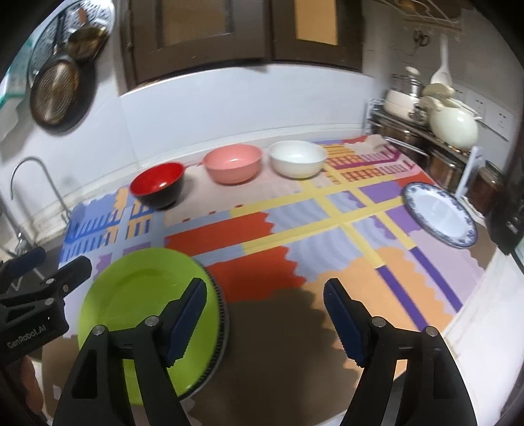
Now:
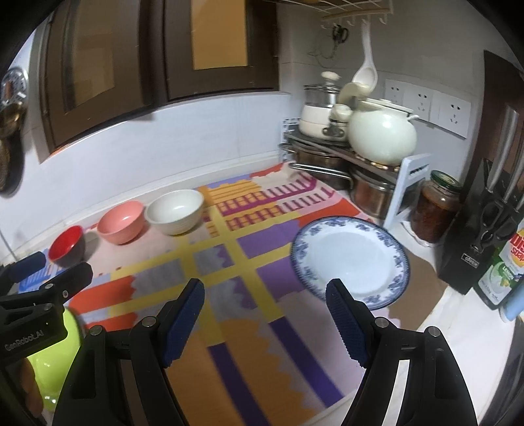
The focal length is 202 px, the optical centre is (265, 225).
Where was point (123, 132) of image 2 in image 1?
[234, 77]
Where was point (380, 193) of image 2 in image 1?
[450, 169]
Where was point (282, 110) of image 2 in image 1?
[367, 90]
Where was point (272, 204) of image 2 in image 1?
[371, 166]
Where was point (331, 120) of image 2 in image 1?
[416, 107]
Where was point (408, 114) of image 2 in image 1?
[474, 115]
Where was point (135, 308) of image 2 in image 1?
[280, 242]
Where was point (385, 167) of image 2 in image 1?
[458, 151]
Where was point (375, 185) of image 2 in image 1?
[448, 163]
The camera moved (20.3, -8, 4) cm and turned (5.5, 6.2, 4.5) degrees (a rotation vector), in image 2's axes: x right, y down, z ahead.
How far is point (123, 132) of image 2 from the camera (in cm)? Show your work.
In image 1: (234, 77)
Lens distortion: too large to triangulate
Depth by eye ~ 36.4 cm
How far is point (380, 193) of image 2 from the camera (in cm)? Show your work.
In image 1: (450, 169)
Lens distortion: too large to triangulate
Depth by eye ~ 37.7 cm
